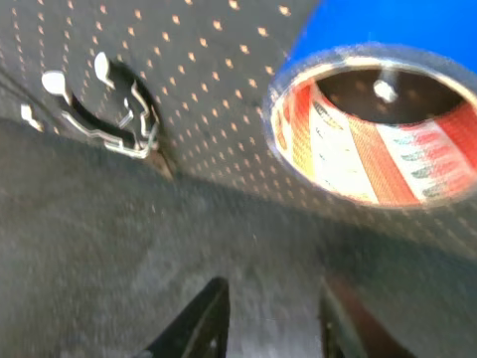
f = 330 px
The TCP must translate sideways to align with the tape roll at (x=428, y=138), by 2.6 inches to the right.
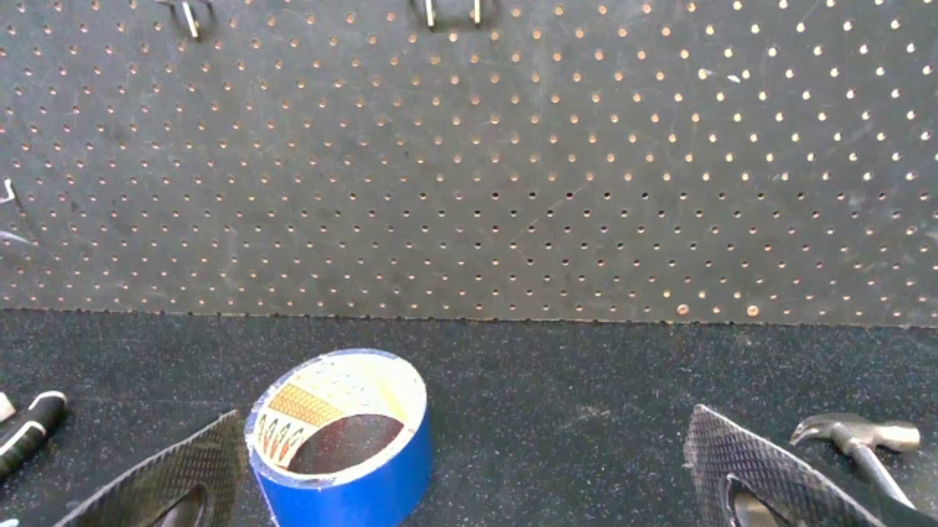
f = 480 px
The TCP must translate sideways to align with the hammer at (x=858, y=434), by 8.4 inches to the right.
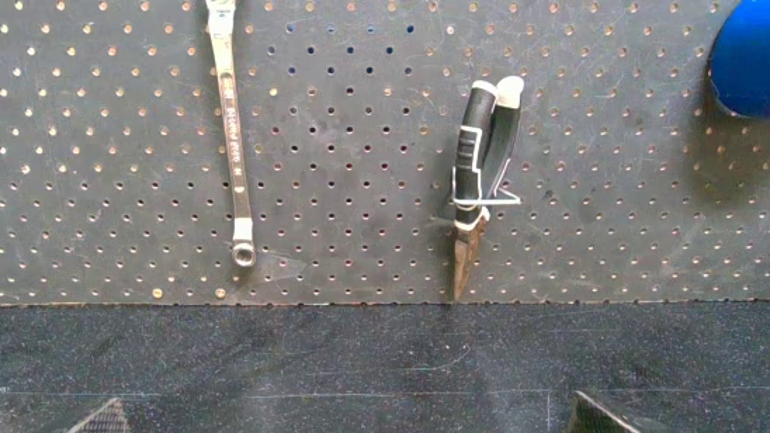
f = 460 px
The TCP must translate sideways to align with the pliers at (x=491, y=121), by 3.5 inches to the right.
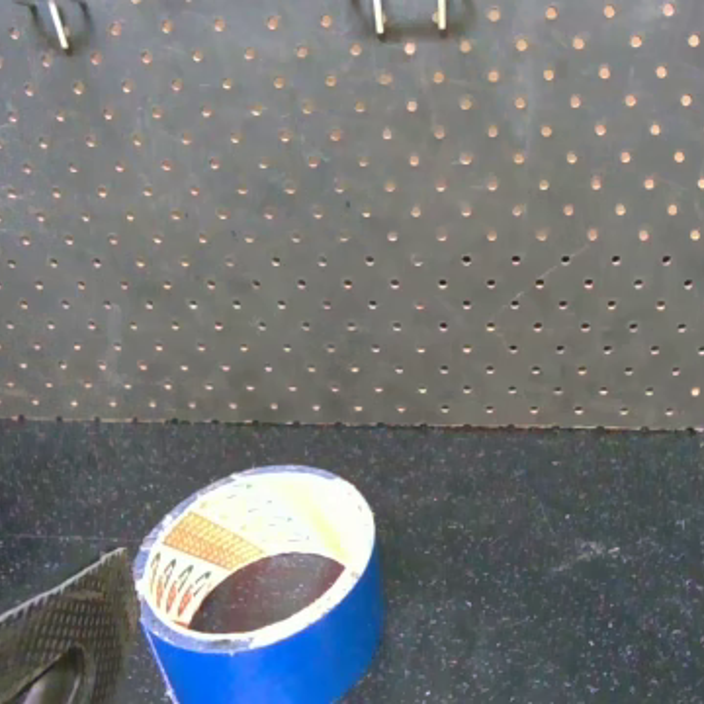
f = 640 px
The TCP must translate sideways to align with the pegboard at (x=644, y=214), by 4.1 inches to the right.
